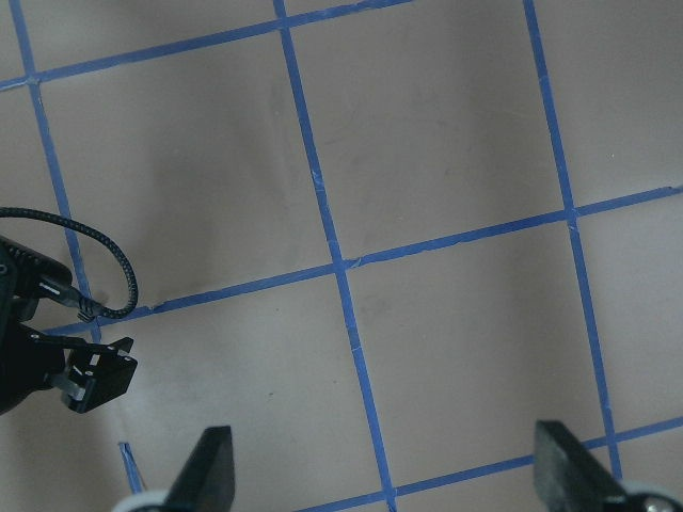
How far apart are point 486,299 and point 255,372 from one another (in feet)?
0.794

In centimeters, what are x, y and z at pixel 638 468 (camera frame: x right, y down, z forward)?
(30.9, 22.3, 51.7)

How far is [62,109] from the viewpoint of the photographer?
0.471m

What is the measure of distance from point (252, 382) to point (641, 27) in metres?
0.523

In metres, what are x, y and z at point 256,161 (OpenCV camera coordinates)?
(-0.084, -0.092, 0.481)

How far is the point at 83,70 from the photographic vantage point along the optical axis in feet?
1.539

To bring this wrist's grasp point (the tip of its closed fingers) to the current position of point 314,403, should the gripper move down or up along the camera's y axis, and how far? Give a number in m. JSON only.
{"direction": "down", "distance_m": 0.091}

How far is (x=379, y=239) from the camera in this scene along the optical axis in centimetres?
49.1

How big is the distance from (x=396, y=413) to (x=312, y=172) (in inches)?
10.09

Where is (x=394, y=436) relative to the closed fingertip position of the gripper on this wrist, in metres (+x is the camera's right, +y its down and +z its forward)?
(0.040, 0.126, 0.345)

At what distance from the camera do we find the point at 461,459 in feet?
1.670

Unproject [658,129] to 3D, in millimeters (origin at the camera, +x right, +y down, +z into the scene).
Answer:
(315, -127, 494)

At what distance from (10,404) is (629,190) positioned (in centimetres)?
55.3

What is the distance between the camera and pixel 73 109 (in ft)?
1.545

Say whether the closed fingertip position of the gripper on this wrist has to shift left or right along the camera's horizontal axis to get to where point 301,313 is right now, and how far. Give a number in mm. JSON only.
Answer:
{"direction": "left", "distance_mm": 54}

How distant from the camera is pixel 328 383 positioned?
1.635 ft

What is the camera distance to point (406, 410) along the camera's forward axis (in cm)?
50.3

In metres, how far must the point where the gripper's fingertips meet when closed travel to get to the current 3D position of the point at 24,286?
0.292

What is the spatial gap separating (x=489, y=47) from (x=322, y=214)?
9.05 inches

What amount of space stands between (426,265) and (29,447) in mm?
435

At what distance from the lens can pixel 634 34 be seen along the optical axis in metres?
0.487

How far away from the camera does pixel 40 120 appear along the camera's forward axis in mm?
471
